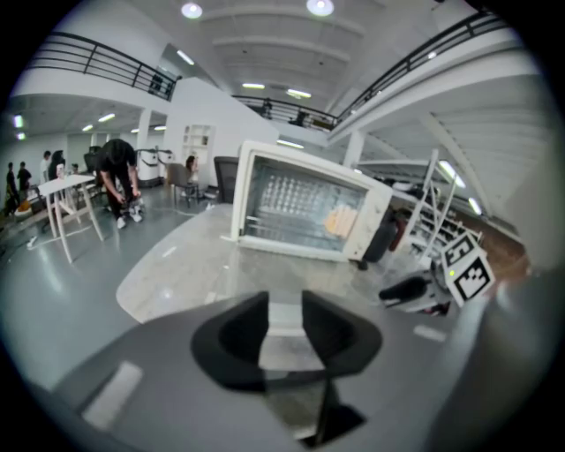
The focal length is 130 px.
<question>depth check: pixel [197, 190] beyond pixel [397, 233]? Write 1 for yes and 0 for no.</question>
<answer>1</answer>
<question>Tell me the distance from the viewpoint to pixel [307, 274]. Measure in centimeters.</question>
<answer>32.7 centimetres</answer>
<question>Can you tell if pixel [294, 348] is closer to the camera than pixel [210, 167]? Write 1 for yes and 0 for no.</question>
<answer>1</answer>
